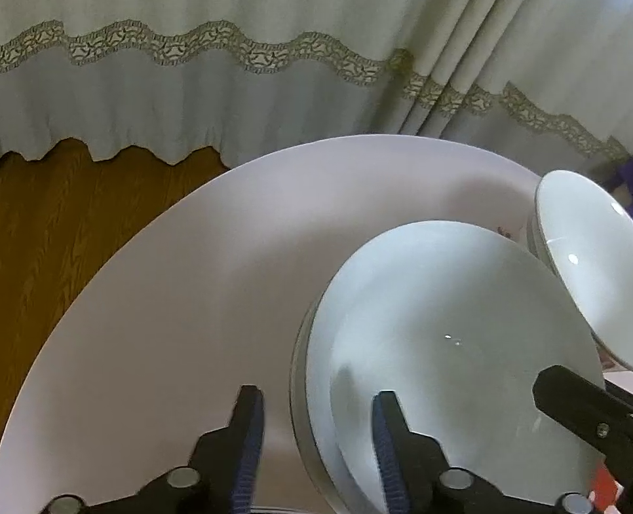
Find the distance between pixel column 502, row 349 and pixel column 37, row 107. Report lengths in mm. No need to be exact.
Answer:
1128 millimetres
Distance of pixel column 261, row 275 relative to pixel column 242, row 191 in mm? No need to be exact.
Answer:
63 millimetres
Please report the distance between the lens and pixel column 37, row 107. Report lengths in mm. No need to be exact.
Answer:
846 millimetres
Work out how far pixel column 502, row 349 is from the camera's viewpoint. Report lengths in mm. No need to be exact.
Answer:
165 millimetres
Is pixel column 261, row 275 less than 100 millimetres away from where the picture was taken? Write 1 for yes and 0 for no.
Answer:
0
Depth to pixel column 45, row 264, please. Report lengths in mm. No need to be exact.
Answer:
885 millimetres
